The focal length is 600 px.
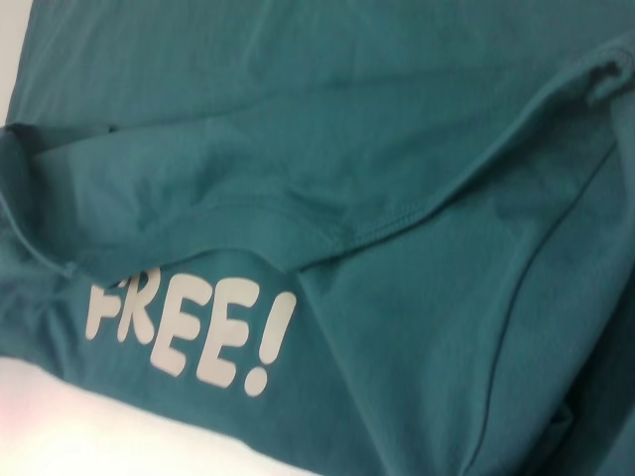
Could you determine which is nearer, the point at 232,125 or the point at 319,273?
the point at 319,273

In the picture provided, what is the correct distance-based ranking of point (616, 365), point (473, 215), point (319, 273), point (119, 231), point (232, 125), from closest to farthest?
point (616, 365)
point (473, 215)
point (319, 273)
point (232, 125)
point (119, 231)

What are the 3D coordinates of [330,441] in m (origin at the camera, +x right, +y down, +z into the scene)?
(0.003, 0.088, 0.264)

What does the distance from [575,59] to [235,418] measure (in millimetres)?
220

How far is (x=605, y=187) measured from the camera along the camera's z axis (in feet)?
0.726

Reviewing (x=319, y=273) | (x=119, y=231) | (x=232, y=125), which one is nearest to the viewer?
(x=319, y=273)

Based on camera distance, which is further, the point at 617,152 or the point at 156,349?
the point at 156,349

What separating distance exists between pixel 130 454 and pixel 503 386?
219 mm

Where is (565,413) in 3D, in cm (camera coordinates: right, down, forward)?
(8.9, 6.3, 22.3)

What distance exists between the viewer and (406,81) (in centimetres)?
28.0

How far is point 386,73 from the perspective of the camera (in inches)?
11.39

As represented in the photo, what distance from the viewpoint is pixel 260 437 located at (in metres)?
0.285

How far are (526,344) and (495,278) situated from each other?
0.091ft

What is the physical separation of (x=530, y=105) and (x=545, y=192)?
35 millimetres

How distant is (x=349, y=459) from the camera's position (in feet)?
0.845

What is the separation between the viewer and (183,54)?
39.0 cm

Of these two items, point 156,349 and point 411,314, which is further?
point 156,349

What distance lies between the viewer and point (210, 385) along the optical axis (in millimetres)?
312

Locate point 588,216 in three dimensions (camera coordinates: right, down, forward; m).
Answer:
(0.098, -0.009, 0.223)

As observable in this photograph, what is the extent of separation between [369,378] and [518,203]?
94mm

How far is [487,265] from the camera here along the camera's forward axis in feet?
0.785

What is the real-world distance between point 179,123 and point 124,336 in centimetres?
13.3

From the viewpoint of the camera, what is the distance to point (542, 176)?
0.237 m
